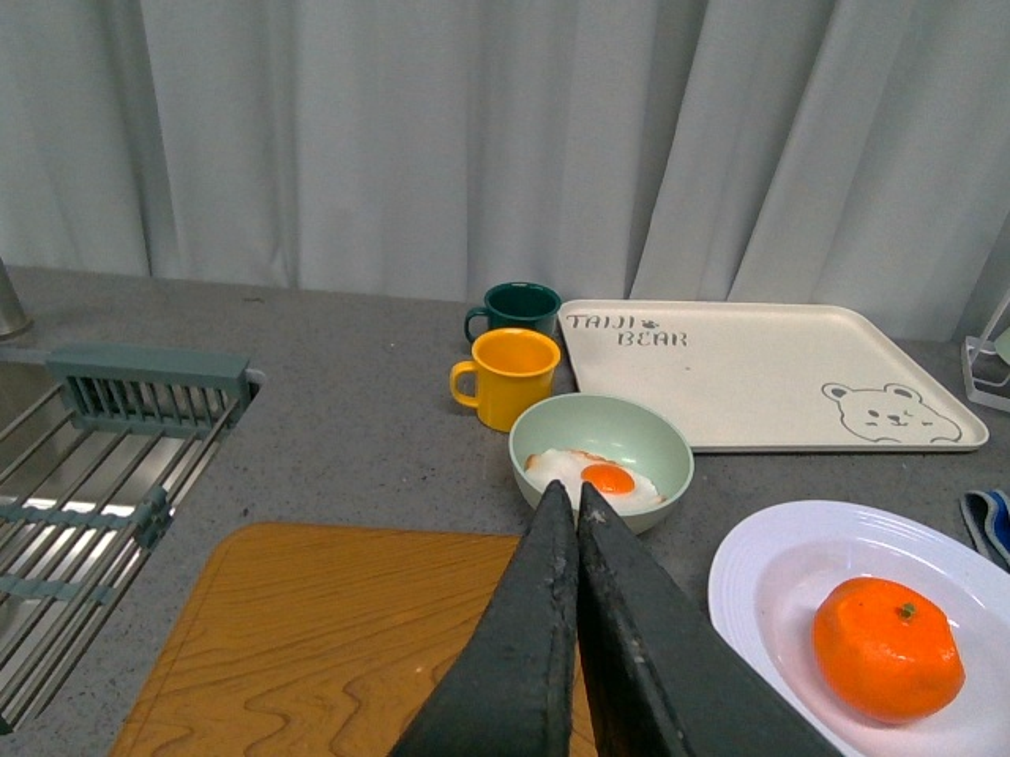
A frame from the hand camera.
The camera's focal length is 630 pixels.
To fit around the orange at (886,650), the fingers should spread 7.0 cm.
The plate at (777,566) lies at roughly 42.1 cm from the camera.
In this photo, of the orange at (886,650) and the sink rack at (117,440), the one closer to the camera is the orange.
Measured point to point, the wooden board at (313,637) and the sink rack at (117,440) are 38.2 cm apart.
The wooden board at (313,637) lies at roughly 36.8 cm from the camera.
